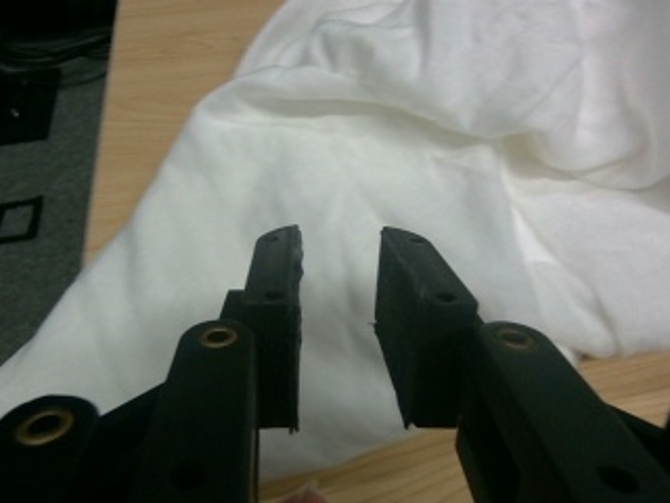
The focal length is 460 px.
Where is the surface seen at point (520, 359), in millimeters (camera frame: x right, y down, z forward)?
(26, 15, 67)

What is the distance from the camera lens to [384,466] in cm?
15.7

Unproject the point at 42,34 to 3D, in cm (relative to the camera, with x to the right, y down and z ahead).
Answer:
(-83.9, -62.4, 123.1)

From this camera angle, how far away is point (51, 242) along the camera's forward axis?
93.1 centimetres

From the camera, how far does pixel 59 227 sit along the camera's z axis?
3.128 feet

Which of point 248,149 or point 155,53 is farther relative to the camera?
point 155,53

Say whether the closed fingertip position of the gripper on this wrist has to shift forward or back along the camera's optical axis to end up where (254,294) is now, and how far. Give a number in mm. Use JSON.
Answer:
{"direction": "back", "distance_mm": 36}

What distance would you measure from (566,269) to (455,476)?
9.3 centimetres

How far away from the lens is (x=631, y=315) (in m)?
0.183

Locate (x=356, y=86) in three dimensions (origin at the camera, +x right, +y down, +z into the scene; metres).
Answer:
(0.009, -0.072, 0.199)

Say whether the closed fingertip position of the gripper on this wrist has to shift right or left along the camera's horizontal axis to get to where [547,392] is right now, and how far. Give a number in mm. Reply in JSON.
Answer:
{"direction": "right", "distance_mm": 27}

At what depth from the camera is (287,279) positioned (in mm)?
83

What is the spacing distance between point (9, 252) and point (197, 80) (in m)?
0.896

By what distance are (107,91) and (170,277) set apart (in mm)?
154

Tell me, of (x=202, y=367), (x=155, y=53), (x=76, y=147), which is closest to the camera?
(x=202, y=367)

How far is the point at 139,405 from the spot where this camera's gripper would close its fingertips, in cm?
5.9

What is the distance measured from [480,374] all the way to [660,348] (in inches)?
6.26

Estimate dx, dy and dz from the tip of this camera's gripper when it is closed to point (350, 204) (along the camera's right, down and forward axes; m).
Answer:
(0.006, -0.027, 0.078)

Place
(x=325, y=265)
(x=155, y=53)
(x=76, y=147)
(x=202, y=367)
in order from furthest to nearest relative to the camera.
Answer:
1. (x=76, y=147)
2. (x=155, y=53)
3. (x=325, y=265)
4. (x=202, y=367)

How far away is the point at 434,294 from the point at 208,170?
0.144 m

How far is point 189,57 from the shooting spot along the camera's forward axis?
0.282 metres

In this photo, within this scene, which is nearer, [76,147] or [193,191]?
[193,191]

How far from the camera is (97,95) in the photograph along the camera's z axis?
3.957 ft

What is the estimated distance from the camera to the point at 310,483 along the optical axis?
0.153m

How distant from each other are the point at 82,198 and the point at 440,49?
40.27 inches

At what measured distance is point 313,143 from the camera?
0.202 metres
